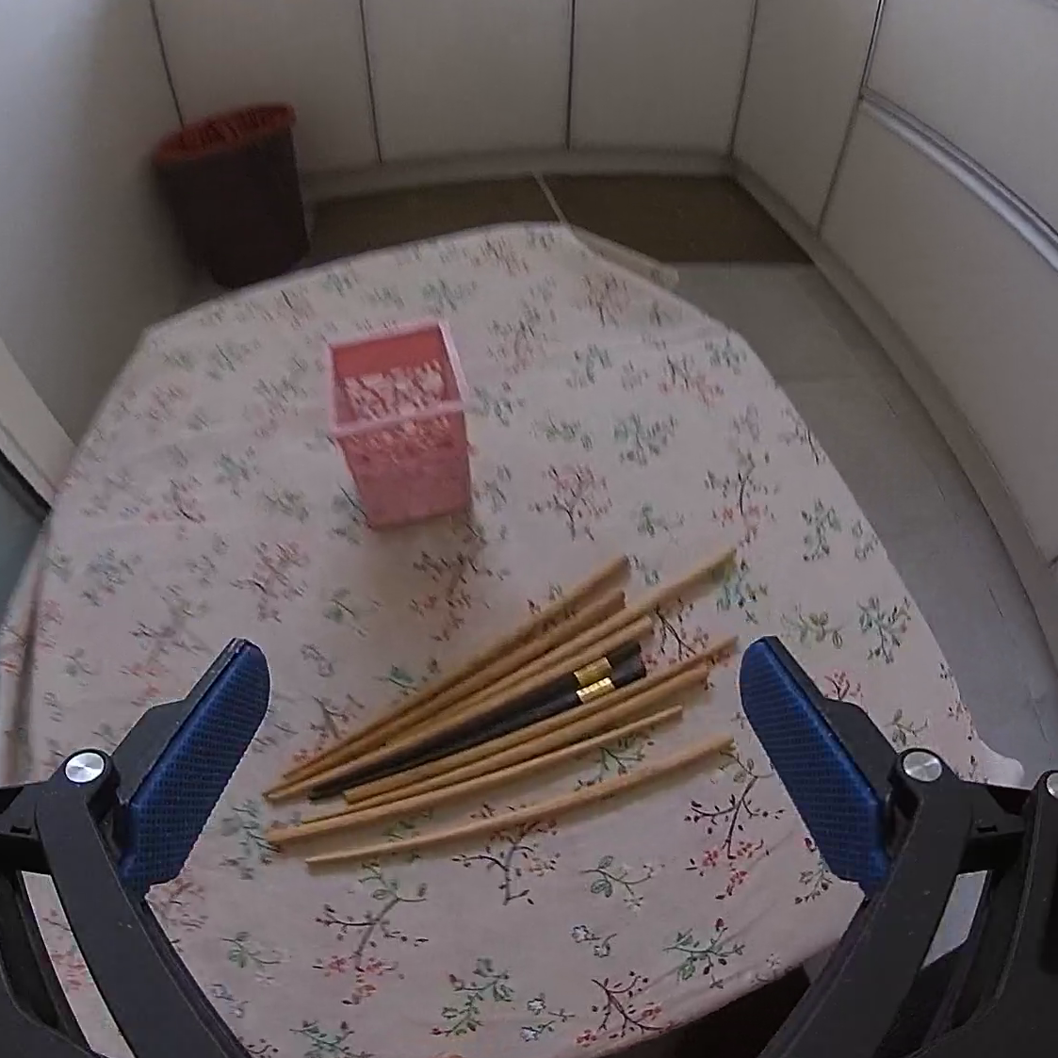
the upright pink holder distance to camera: 30.5 centimetres
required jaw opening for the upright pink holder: 7.1 centimetres
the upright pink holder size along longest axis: 12.1 centimetres
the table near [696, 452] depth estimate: 40.6 centimetres
